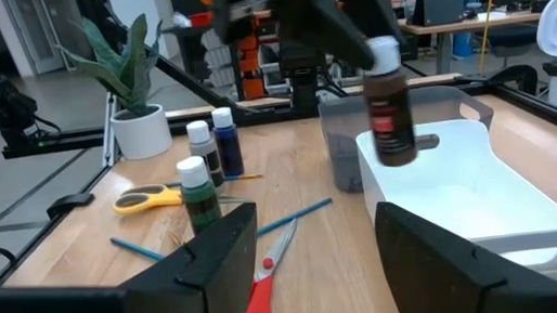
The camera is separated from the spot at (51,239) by 17.0 inches.
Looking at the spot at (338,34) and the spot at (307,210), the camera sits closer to the spot at (338,34).
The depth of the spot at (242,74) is 110.2 inches.
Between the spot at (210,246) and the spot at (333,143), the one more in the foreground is the spot at (210,246).
